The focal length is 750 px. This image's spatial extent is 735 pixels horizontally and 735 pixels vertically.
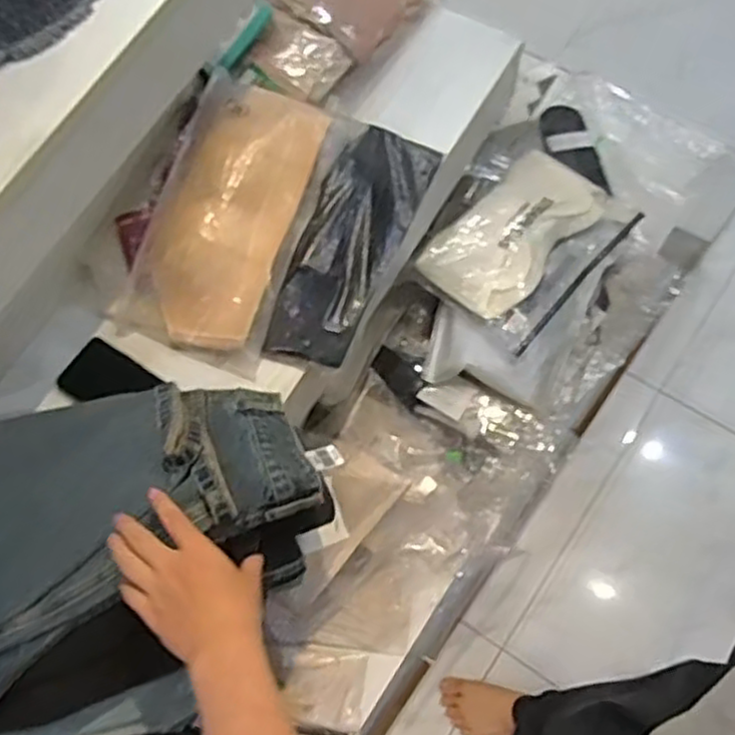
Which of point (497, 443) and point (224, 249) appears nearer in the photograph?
point (224, 249)

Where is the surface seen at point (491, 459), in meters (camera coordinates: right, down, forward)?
(0.176, 0.131, 1.052)

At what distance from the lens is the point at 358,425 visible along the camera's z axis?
107.1cm

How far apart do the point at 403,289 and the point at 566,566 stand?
64.5 cm

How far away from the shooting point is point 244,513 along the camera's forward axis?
66.7 cm

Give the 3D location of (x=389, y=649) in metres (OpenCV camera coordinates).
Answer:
(0.032, 0.404, 1.050)

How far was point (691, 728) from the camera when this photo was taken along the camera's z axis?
45.2cm

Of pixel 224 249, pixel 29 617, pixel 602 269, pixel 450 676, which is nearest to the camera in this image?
pixel 29 617

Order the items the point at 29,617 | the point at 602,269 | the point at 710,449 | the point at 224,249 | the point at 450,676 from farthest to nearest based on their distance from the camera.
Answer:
the point at 710,449, the point at 450,676, the point at 602,269, the point at 224,249, the point at 29,617

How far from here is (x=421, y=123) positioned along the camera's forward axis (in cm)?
103.0

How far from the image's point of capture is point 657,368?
149.2 centimetres

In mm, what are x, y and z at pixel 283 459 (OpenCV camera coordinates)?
(-79, 87, 698)

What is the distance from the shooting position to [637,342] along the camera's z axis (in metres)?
1.194

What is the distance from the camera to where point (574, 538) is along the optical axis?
4.668 ft

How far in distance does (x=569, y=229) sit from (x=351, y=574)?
1.952 ft

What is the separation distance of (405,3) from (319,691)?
3.124 ft

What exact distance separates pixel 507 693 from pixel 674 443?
0.579 m

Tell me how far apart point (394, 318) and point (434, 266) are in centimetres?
10.2

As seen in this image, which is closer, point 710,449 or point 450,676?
point 450,676

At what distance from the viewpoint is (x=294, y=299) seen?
0.894 meters

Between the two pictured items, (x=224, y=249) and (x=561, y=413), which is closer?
(x=224, y=249)

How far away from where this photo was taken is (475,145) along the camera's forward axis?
1.197m

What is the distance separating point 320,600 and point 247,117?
2.134 feet
